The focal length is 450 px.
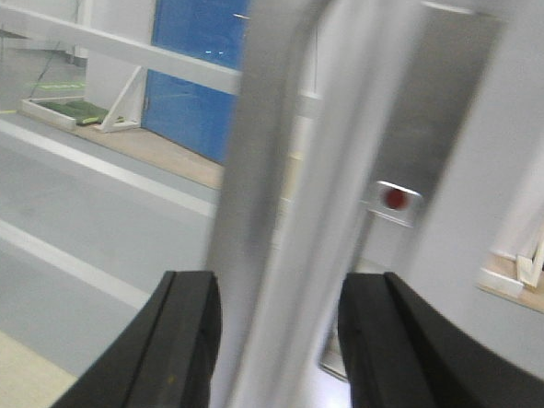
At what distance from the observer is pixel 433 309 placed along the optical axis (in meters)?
0.094

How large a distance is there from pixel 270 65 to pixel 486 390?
0.164 metres

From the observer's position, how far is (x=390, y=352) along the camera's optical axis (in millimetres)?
84

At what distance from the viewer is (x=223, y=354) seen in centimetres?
27.9

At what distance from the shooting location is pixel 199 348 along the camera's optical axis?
0.293 feet

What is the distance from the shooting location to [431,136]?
0.203 metres

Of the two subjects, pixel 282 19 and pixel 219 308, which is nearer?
pixel 219 308

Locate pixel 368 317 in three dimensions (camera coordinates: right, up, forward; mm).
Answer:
(20, -23, 94)

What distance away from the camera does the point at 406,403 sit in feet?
0.238

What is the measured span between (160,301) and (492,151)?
157 mm

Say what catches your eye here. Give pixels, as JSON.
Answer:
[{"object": "lock plate", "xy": [396, 199]}]

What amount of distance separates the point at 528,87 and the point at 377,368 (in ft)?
0.502

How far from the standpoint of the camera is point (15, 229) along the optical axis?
0.262 m

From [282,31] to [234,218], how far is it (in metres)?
0.100

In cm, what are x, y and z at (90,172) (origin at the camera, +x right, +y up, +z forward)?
(-10.4, 1.8, 26.3)

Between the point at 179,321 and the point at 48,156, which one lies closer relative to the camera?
the point at 179,321

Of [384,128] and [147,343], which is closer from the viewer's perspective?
[147,343]

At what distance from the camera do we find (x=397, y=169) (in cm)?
21.4
